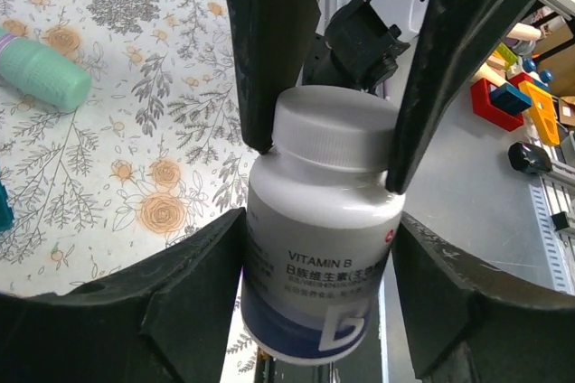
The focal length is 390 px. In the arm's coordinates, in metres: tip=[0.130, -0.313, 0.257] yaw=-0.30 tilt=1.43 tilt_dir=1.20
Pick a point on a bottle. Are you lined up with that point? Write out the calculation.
Bottle: at (317, 247)
Spot straight below the gripper: (317, 219)
Gap right in the picture ≈ -0.016 m
Gap up in the picture ≈ -0.024 m
Picture right, in the arm's axes = (cos(yaw), sin(yaw)) = (cos(-0.30), sin(-0.30)) = (0.955, -0.296)
Picture up, in the arm's axes = (-sin(yaw), cos(yaw)) = (0.296, 0.955)
Move = gap right · picture right + gap up · picture up = -0.016 · (0.955, -0.296) + (-0.024) · (0.296, 0.955) = (-0.022, -0.018) m
Goal = tip + move = (0.130, -0.313) + (-0.022, -0.018) = (0.108, -0.331) m
Length of the move = √((-0.022)² + (-0.018)²) = 0.028 m
Lined up (within 0.02 m)? 0.028 ≥ 0.02, so no
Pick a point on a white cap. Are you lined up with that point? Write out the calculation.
White cap: at (334, 126)
Spot straight below the gripper: (317, 219)
Gap right in the picture ≈ -0.024 m, ignoring height (the point only appears right of the landing spot because of the viewpoint)
Gap up in the picture ≈ -0.001 m
Picture right, in the arm's axes = (cos(yaw), sin(yaw)) = (cos(-0.30), sin(-0.30)) = (0.955, -0.296)
Picture up, in the arm's axes = (-sin(yaw), cos(yaw)) = (0.296, 0.955)
Move = gap right · picture right + gap up · picture up = -0.024 · (0.955, -0.296) + (-0.001) · (0.296, 0.955) = (-0.023, 0.006) m
Goal = tip + move = (0.130, -0.313) + (-0.023, 0.006) = (0.107, -0.307) m
Length of the move = √((-0.023)² + 0.006²) = 0.024 m
Lined up (within 0.02 m)? 0.024 ≥ 0.02, so no
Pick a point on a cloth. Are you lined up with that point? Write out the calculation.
Cloth: at (164, 130)
Spot straight below the gripper: (317, 219)
Gap right in the picture ≈ -0.056 m
Gap up in the picture ≈ 0.182 m
Picture right, in the arm's axes = (cos(yaw), sin(yaw)) = (cos(-0.30), sin(-0.30)) = (0.955, -0.296)
Picture up, in the arm's axes = (-sin(yaw), cos(yaw)) = (0.296, 0.955)
Move = gap right · picture right + gap up · picture up = -0.056 · (0.955, -0.296) + 0.182 · (0.296, 0.955) = (0.000, 0.190) m
Goal = tip + move = (0.130, -0.313) + (0.000, 0.190) = (0.130, -0.123) m
Length of the move = √(0.000² + 0.190²) = 0.190 m
Lined up (within 0.02 m)? 0.190 ≥ 0.02, so no
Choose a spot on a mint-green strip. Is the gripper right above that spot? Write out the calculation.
Mint-green strip: at (14, 60)
Spot straight below the gripper: (317, 219)
Gap right in the picture ≈ -0.183 m
Gap up in the picture ≈ 0.182 m
Picture right, in the arm's axes = (cos(yaw), sin(yaw)) = (cos(-0.30), sin(-0.30)) = (0.955, -0.296)
Picture up, in the arm's axes = (-sin(yaw), cos(yaw)) = (0.296, 0.955)
Move = gap right · picture right + gap up · picture up = -0.183 · (0.955, -0.296) + 0.182 · (0.296, 0.955) = (-0.121, 0.228) m
Goal = tip + move = (0.130, -0.313) + (-0.121, 0.228) = (0.009, -0.085) m
Length of the move = √((-0.121)² + 0.228²) = 0.258 m
Lined up (within 0.02 m)? 0.258 ≥ 0.02, so no
